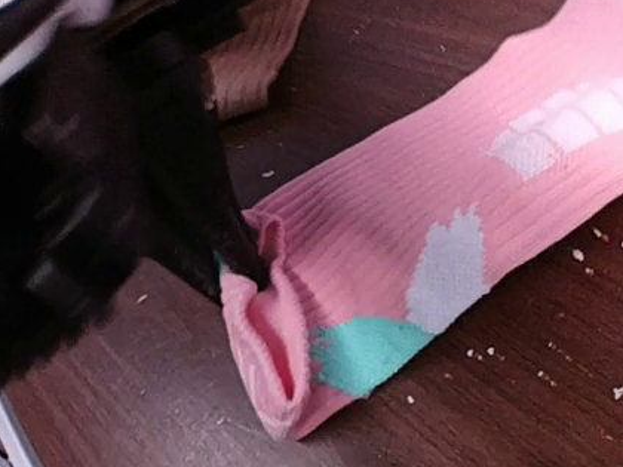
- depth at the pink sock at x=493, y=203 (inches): 5.5
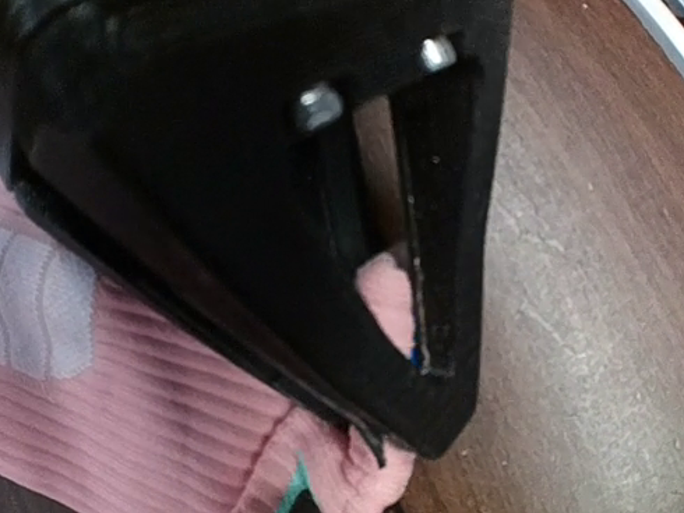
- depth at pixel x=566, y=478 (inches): 3.7
